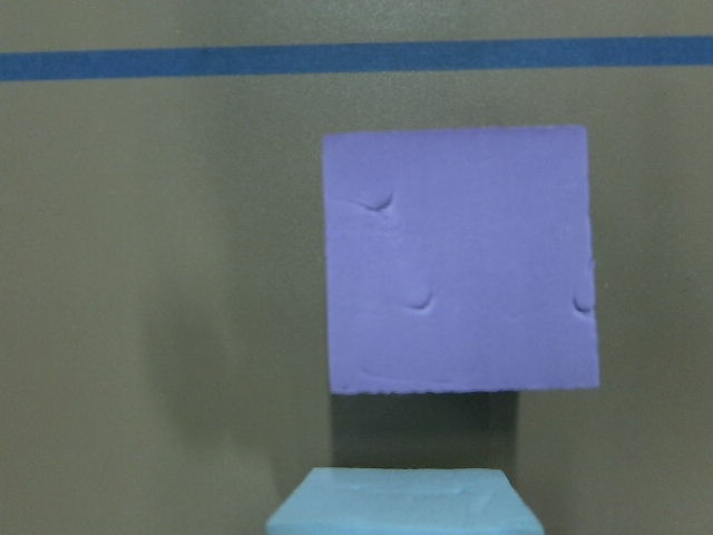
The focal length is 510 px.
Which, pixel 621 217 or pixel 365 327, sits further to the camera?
pixel 621 217

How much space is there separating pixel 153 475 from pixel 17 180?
0.115 m

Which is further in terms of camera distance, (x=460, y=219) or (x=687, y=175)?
(x=687, y=175)

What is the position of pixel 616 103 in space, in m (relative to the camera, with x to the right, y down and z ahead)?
(0.089, -0.056, 0.176)

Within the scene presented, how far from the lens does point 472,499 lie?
5.46 inches

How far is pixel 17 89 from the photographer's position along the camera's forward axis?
7.14 inches

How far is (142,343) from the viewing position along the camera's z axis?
0.179 meters

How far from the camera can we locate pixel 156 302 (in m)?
0.179

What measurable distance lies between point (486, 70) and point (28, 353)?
0.188 metres

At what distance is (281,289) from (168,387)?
52mm

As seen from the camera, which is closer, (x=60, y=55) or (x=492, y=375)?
(x=492, y=375)

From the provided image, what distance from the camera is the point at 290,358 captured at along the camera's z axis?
0.584ft

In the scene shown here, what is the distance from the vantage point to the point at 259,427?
178mm

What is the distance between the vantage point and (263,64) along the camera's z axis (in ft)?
0.588

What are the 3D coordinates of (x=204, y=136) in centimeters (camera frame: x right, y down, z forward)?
(-5.3, -4.5, 18.0)

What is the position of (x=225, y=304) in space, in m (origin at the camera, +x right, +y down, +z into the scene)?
(-0.046, 0.014, 0.179)

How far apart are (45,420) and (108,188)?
0.277 ft

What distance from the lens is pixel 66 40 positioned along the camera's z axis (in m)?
0.181

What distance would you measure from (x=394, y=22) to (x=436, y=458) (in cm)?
15.1

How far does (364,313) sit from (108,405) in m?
0.115

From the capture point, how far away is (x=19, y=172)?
0.181 meters
